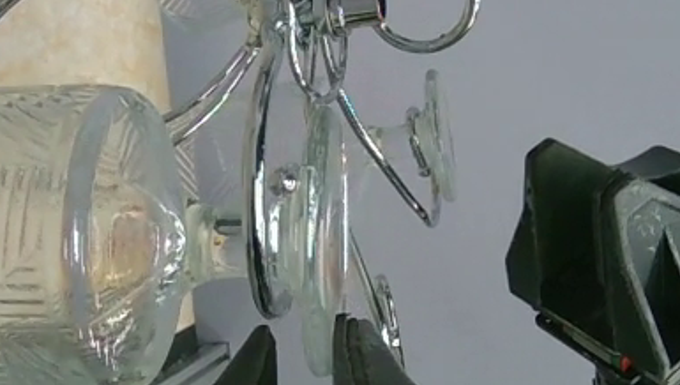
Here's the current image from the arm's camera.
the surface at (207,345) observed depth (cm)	85.7
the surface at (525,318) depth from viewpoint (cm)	81.6
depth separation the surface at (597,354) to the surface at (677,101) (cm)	45.9
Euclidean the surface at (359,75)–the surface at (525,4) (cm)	18.8
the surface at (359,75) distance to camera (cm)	85.3
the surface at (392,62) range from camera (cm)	84.1
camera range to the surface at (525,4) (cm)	79.5
